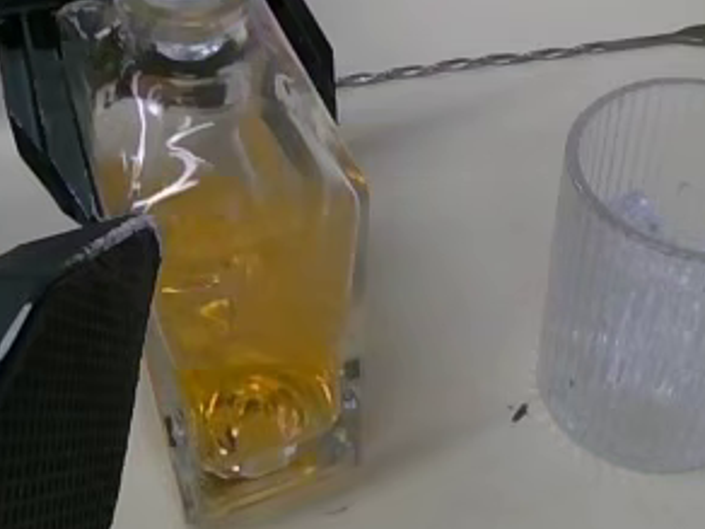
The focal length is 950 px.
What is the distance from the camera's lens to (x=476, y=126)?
37.7 cm

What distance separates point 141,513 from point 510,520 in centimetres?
10.2

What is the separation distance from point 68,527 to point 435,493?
0.678 ft

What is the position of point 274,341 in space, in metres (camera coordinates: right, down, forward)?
(-0.019, 0.018, 0.232)

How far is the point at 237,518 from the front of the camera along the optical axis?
273 millimetres

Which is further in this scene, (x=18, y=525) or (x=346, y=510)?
(x=346, y=510)

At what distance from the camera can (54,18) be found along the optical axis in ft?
0.801

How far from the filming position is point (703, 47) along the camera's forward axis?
411 millimetres

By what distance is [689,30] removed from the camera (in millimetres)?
417

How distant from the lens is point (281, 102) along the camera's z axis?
0.201m

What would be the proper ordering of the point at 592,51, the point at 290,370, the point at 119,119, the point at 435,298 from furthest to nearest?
1. the point at 592,51
2. the point at 435,298
3. the point at 290,370
4. the point at 119,119

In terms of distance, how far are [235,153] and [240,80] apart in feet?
0.050

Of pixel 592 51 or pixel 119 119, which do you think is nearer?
pixel 119 119

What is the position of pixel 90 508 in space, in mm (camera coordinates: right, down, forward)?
(-22, 21, 85)

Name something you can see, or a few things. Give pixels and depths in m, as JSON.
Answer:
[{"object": "long spoon", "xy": [539, 54], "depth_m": 0.408}]

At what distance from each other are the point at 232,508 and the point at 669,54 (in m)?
0.271

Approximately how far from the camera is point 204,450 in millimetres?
252

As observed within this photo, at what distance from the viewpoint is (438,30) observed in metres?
0.425
